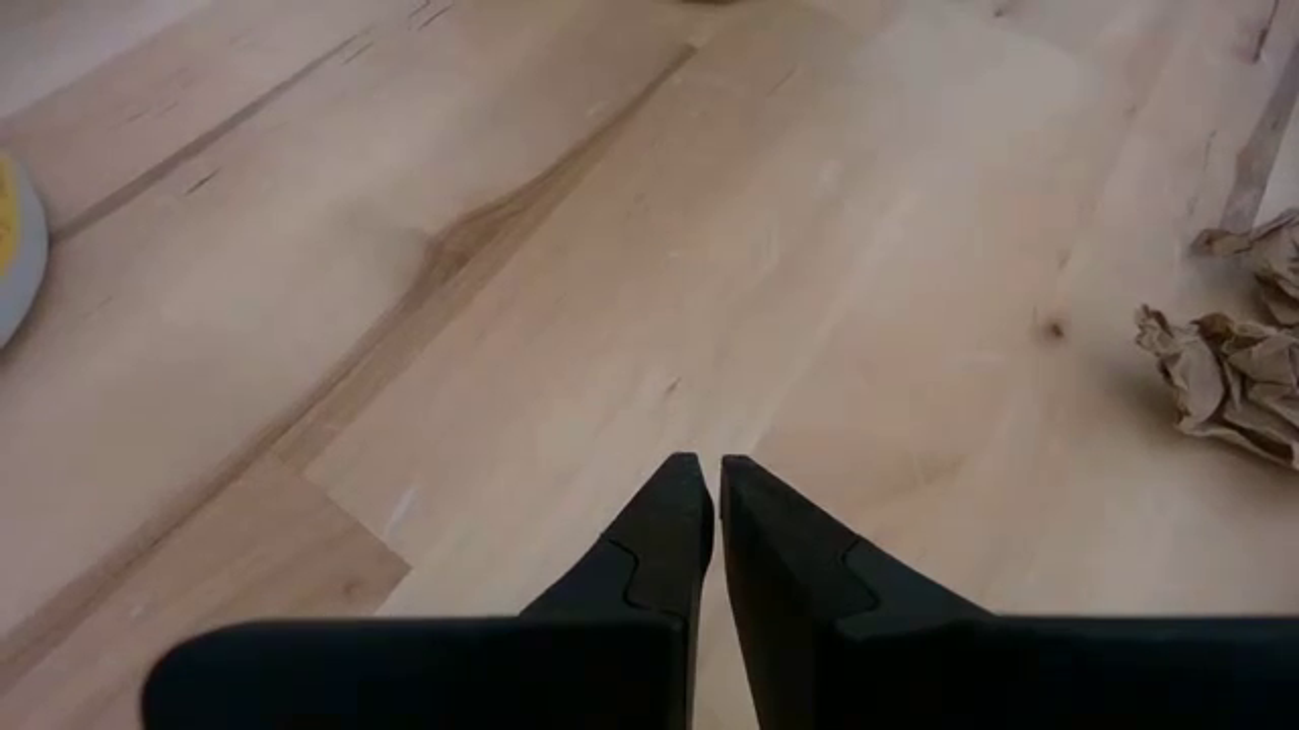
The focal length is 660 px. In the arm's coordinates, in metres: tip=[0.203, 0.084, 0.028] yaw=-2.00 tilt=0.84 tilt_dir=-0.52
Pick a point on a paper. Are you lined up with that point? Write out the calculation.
Paper: pixel (1228, 357)
Going straight down, the gripper lands at: (682, 543)
Gap right in the image ≈ 0.131 m
Gap up in the image ≈ 0.042 m
Image right, in the arm's axes = (cos(yaw), sin(yaw)) = (cos(-2.00), sin(-2.00)) = (-0.416, -0.909)
Image up, in the arm's axes = (-sin(yaw), cos(yaw)) = (0.909, -0.416)
Move = gap right · image right + gap up · image up = 0.131 · (-0.416, -0.909) + 0.042 · (0.909, -0.416) = (-0.016, -0.137) m
New position = tip + move = (0.203, 0.084) + (-0.016, -0.137) = (0.187, -0.053) m
Distance to move = √((-0.016)² + (-0.137)²) = 0.138 m
Lined up (within 0.02 m)? 0.138 ≥ 0.02, so no
